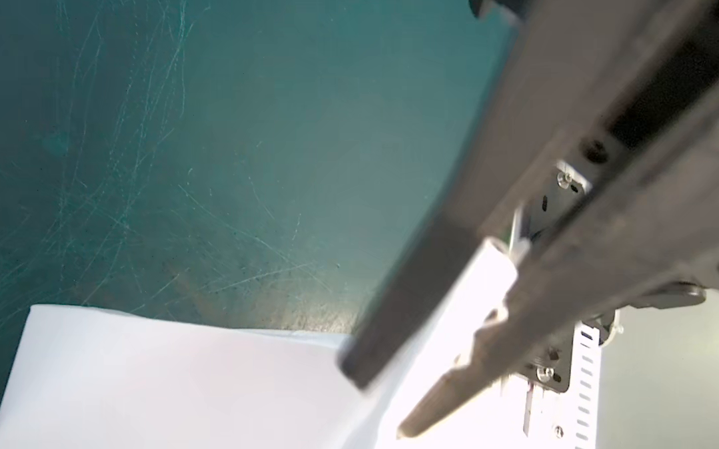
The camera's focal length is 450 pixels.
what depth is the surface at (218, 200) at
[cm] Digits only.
27.9
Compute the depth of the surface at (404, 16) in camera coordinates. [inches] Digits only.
15.4
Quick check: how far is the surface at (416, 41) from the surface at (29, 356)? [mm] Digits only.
343
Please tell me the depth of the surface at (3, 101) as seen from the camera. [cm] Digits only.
23.5
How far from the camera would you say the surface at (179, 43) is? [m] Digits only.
0.288
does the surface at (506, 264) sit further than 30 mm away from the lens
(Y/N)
Y
